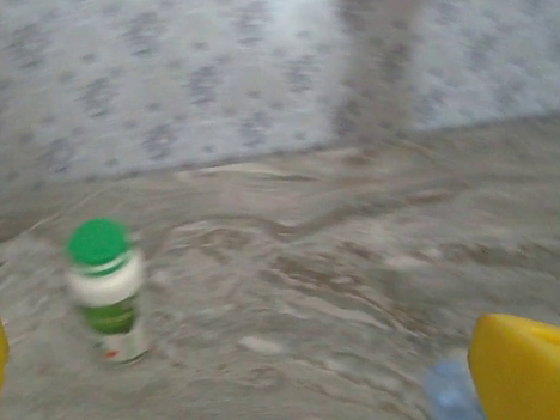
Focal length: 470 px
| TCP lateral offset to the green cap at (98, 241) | 90 millimetres left. |
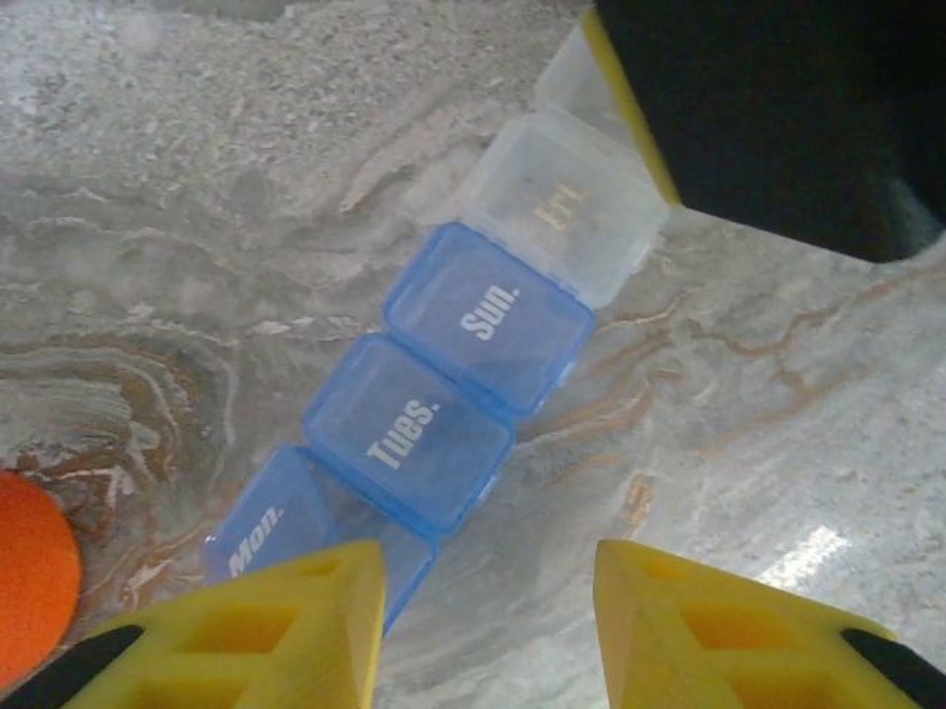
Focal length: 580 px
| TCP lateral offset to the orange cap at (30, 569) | 97 millimetres left. |
